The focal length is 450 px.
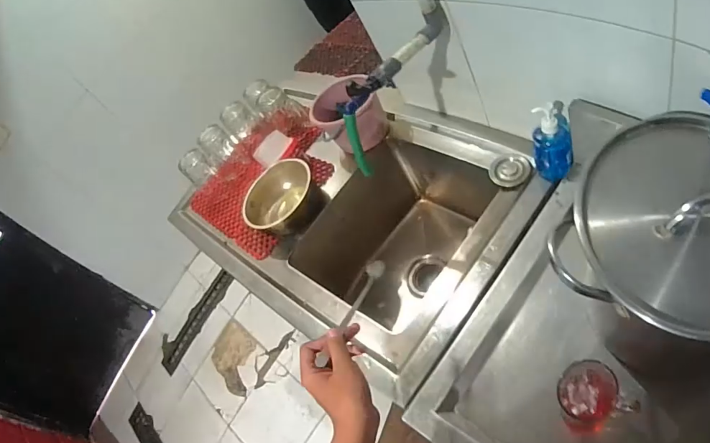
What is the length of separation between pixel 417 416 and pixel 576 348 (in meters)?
0.28

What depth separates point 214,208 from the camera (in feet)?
4.05

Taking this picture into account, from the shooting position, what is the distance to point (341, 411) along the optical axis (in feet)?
1.49

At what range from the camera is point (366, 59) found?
138.0 centimetres

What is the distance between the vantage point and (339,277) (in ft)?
3.73

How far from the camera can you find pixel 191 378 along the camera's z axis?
206.9 cm

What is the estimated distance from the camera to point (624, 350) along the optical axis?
23.34 inches

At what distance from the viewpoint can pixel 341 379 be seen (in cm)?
47.5

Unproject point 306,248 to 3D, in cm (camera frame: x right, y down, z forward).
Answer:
(-11.8, 6.3, 107.1)

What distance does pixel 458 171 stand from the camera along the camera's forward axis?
49.49 inches

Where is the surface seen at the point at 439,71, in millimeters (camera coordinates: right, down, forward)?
(170, -331, 915)

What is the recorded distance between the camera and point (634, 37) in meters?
0.50

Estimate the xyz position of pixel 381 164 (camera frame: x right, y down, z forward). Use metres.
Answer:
(0.066, -0.150, 1.151)
